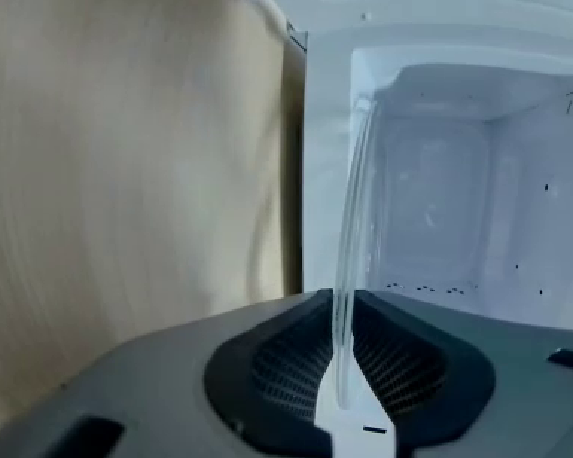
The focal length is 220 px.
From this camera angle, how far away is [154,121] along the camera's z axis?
71 mm

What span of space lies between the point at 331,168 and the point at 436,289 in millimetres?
335

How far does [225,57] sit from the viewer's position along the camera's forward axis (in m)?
0.08

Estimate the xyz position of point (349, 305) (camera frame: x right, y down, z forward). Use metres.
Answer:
(0.028, 0.037, 0.103)

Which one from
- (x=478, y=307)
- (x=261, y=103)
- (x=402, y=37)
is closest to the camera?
(x=402, y=37)

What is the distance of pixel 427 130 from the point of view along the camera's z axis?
0.882ft

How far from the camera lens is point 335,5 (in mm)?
67

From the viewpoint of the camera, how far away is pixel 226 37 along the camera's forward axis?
0.08 metres

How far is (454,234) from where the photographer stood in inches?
11.89

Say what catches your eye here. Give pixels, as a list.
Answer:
- clear glass turntable plate (353, 234)

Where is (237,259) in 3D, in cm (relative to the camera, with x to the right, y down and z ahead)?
(-2.6, 1.7, 12.5)

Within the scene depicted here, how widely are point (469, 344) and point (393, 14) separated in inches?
5.29

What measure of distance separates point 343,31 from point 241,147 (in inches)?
3.22

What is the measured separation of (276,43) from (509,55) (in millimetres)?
134

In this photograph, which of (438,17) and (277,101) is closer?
(438,17)

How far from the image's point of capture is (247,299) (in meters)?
0.14

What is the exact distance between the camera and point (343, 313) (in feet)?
0.34

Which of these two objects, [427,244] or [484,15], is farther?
[427,244]
